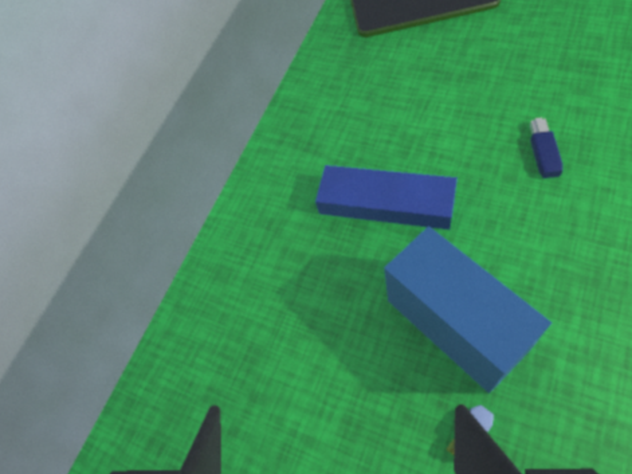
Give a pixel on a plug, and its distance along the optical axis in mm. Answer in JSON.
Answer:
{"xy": [545, 149], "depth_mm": 426}

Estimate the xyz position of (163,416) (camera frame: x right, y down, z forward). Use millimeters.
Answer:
(-119, 139, 388)

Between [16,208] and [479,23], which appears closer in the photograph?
[479,23]

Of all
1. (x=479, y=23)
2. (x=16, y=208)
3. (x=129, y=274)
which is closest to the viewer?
(x=479, y=23)

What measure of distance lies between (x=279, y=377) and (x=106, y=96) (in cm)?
44.9

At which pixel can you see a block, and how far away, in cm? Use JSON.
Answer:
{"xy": [462, 308], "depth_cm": 32.1}

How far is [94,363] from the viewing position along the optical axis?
0.75 m

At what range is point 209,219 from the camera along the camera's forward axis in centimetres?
46.4

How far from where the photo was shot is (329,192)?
43.0 cm

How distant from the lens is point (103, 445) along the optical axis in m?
0.39

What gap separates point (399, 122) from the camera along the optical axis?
0.48 m

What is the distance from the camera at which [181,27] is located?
0.73m

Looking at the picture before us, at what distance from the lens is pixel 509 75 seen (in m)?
0.48

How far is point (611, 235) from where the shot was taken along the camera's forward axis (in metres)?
0.40

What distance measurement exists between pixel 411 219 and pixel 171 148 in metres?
0.49

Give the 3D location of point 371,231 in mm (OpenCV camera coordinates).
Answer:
(47, -4, 431)

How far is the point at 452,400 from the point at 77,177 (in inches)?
20.29

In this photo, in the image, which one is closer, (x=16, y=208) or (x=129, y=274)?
(x=16, y=208)

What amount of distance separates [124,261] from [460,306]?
0.58 m
